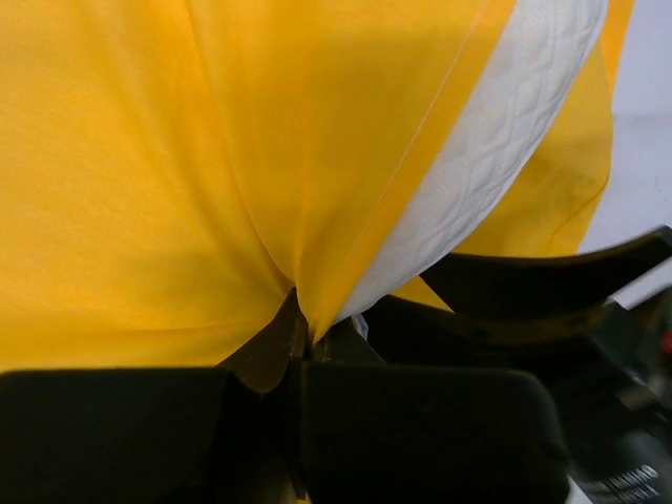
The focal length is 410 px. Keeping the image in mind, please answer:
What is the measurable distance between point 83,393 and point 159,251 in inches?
6.57

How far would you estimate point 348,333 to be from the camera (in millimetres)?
102

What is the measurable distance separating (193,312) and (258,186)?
65 millimetres

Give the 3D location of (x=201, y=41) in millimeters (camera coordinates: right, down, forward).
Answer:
(-58, -92, 176)

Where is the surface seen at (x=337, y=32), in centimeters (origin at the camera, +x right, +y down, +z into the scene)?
(0.1, -9.8, 17.9)

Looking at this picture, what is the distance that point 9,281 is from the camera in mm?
178

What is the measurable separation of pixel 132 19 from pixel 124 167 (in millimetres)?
62

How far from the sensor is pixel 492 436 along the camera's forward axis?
0.102ft

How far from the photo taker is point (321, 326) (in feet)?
0.35

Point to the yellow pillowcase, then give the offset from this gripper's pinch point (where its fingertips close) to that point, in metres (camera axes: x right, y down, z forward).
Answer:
(126, 179), offset (-0.089, -0.052, 0.037)

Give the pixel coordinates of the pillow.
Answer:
(495,137)

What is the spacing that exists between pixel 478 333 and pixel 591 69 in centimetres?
25.1

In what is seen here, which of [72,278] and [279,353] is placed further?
[72,278]

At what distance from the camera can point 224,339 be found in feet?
0.60

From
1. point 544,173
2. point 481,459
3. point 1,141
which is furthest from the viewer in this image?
point 544,173

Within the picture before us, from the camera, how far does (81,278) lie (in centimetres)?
18.5

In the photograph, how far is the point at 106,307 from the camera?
18.6 centimetres

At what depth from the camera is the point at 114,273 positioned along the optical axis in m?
0.19

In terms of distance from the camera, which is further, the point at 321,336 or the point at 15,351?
the point at 15,351
